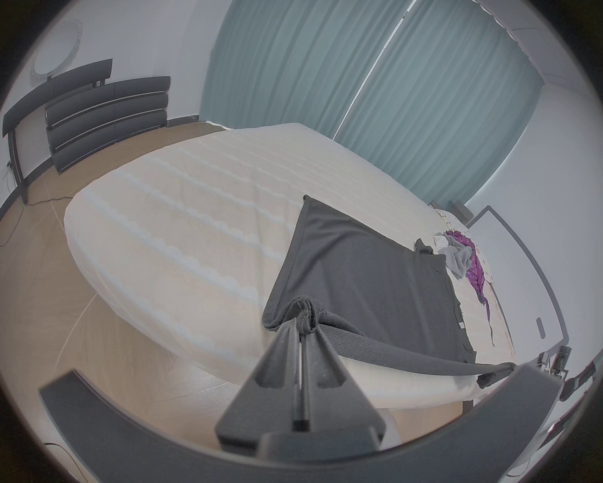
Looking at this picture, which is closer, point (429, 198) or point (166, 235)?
point (166, 235)

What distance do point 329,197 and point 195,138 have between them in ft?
1.484

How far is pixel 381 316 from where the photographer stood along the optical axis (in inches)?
9.92

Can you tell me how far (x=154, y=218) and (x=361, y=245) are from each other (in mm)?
397

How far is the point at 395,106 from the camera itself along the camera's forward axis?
108.9 cm

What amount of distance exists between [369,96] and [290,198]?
1.547 metres

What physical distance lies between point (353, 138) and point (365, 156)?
0.224 m

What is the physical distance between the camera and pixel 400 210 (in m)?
0.711

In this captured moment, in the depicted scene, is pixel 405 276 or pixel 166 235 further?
pixel 405 276

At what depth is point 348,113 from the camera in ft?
4.101

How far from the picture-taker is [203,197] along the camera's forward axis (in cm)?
26.3

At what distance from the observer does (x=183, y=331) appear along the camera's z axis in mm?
144

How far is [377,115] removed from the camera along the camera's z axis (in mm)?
1194

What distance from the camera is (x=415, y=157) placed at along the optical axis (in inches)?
52.14

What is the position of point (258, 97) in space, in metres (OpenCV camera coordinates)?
(-0.440, -1.477, 1.325)

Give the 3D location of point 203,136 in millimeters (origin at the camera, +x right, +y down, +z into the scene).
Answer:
(-316, -336, 423)

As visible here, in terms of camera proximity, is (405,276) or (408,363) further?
(405,276)

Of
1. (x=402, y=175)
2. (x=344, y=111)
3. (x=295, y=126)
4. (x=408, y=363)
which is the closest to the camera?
(x=408, y=363)

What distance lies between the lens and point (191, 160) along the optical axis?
0.319 meters

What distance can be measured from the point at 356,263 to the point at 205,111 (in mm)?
2421

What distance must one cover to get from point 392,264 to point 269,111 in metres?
1.818

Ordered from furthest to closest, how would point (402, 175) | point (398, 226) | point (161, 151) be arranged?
point (402, 175), point (398, 226), point (161, 151)

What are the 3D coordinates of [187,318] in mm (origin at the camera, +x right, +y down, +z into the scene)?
(-128, 87, 150)
